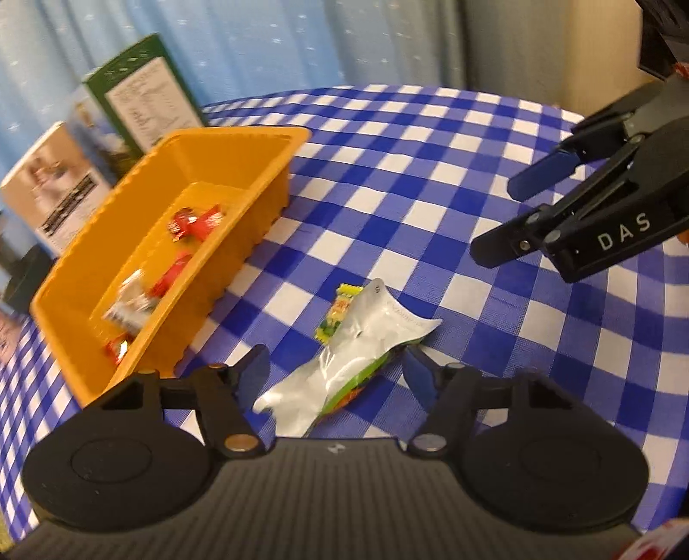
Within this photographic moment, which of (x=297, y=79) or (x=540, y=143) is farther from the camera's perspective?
(x=297, y=79)

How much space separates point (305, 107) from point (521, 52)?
969 mm

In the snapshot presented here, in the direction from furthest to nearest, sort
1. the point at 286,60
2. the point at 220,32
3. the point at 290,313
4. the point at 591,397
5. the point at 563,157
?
the point at 286,60, the point at 220,32, the point at 290,313, the point at 563,157, the point at 591,397

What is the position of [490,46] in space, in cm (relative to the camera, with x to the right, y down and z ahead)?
(58.4, -85.6, 88.5)

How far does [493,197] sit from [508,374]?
0.473 ft

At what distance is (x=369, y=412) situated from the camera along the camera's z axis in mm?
168

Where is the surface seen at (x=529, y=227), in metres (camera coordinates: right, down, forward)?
(0.083, -0.019, 0.120)

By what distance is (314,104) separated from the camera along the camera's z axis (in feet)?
1.359

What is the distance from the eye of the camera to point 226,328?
0.229m

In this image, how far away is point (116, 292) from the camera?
0.950 ft

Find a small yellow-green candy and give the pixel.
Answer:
(339, 312)

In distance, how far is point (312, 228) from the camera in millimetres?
266

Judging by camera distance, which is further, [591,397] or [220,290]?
[220,290]

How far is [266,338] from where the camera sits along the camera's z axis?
215mm

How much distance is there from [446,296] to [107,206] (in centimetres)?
34.2

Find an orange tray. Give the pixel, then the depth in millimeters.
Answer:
(258,142), 278 millimeters

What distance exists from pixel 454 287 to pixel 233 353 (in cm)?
15.7

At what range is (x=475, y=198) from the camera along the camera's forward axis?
0.779 ft

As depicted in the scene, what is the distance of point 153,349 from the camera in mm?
185
